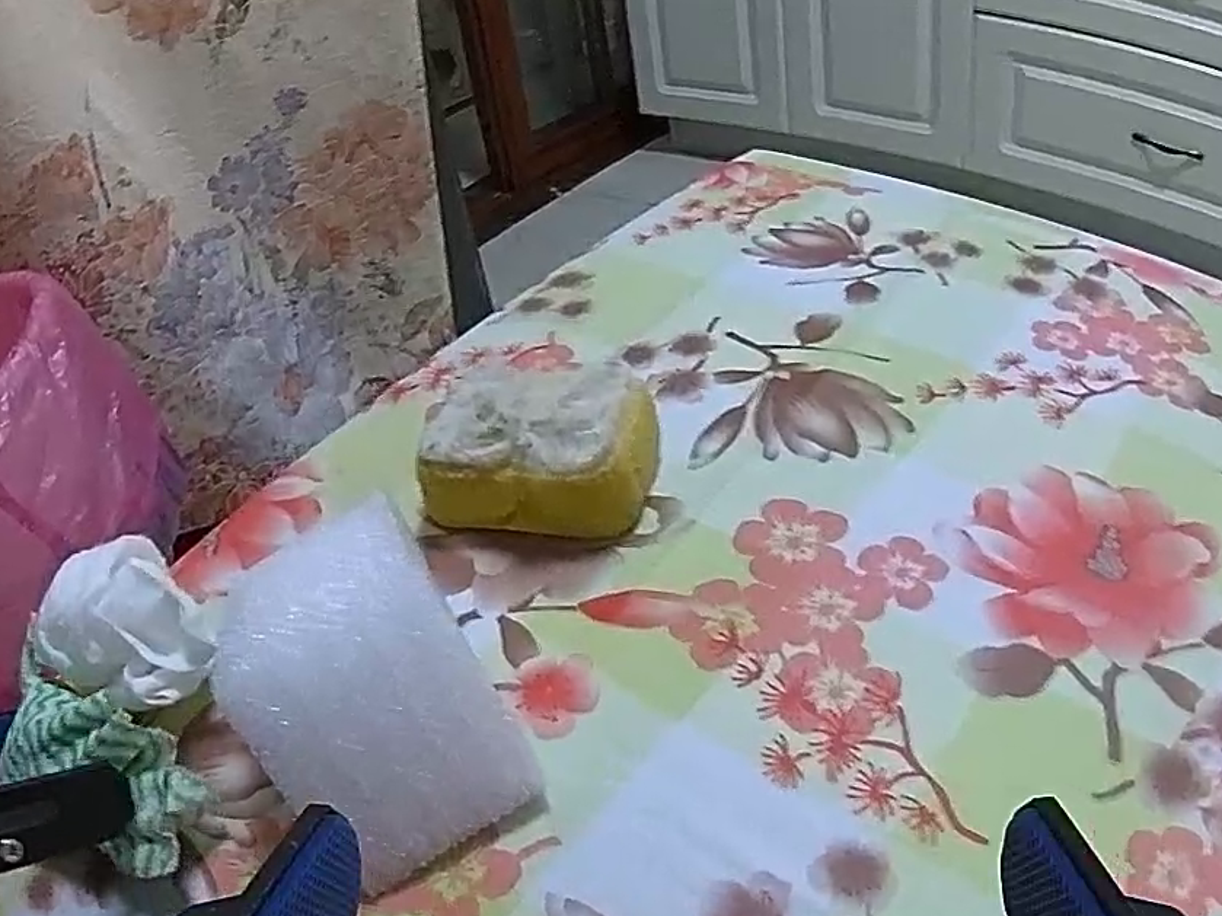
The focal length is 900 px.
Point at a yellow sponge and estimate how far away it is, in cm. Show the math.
Position in the image: (558, 456)
Edges: (418, 453), (657, 453)
Size in the image = 657 - 418 = 239 px
Physical size: about 7.0 cm
Depth = focal length * physical size / size in the image = 900 * 7.0 / 239 = 26.4 cm
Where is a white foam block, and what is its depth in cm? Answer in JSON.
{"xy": [348, 679], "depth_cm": 17.4}
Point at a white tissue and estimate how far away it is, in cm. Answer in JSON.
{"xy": [121, 634], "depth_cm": 21.0}
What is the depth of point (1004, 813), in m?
0.191
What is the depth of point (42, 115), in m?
0.322
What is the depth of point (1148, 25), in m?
1.099
